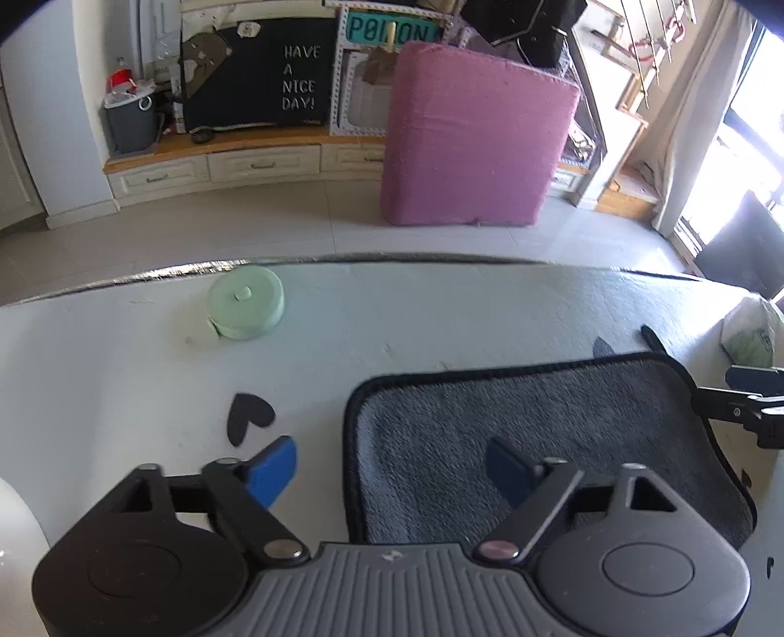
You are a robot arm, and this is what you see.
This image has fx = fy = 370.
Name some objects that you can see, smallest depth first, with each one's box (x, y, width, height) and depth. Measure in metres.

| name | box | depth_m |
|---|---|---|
| dark gray mat | [344, 352, 412, 195] | 0.184 |
| green tape measure | [207, 266, 78, 74] | 0.210 |
| gray trash bin | [104, 84, 54, 69] | 0.971 |
| black letter board | [183, 18, 154, 113] | 1.048 |
| pink foam block | [381, 42, 199, 183] | 1.136 |
| white drawer cabinet | [108, 155, 102, 45] | 1.190 |
| white drawer cabinet | [208, 145, 113, 37] | 1.311 |
| white drawer cabinet | [321, 144, 64, 30] | 1.390 |
| white drawer cabinet | [550, 169, 32, 23] | 1.700 |

